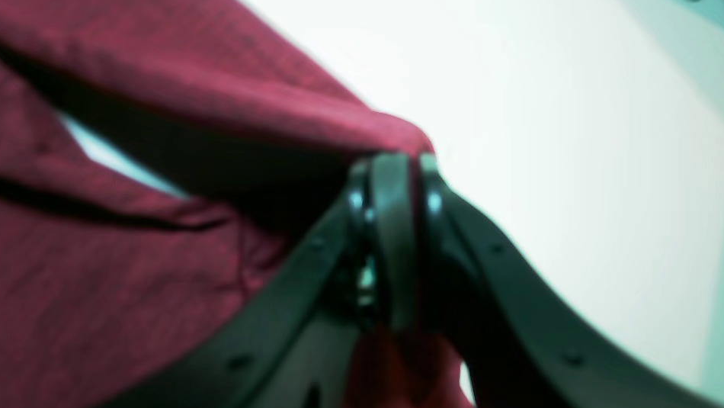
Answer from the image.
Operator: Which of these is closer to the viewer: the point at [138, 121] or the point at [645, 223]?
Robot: The point at [138, 121]
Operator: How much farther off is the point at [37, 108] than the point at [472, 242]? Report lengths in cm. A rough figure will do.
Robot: 6 centimetres
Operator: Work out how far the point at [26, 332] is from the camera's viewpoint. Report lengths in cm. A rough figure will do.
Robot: 13 centimetres
